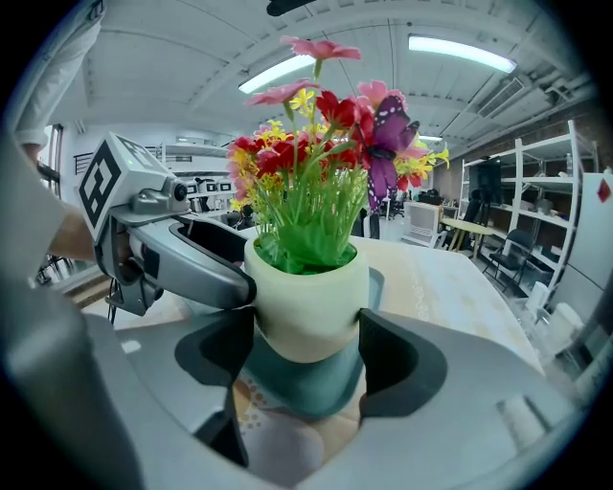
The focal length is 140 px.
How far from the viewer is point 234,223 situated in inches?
85.18

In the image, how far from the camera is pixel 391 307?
0.18 metres

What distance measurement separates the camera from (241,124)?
304.1 centimetres

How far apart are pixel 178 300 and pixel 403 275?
0.41 m

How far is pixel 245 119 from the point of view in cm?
284.9

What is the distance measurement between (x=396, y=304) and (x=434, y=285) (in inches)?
4.25

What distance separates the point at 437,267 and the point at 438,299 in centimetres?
13.1

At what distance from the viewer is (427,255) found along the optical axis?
1.087 feet

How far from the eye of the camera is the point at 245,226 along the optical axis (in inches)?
87.49

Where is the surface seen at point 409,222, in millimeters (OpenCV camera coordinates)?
(1318, -224, 1645)

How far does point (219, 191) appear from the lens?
7.985 feet

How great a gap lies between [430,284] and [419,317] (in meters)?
0.10

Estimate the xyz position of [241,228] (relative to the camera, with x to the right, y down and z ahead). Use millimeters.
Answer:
(-1039, -184, 2176)

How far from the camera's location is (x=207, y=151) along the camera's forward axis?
7.037ft

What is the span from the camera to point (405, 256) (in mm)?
329

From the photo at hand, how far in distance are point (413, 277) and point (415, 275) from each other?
0.034 feet

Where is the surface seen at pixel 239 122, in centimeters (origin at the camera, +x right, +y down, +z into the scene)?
(-174.3, -302.2, 294.2)

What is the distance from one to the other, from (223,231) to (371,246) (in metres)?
0.38
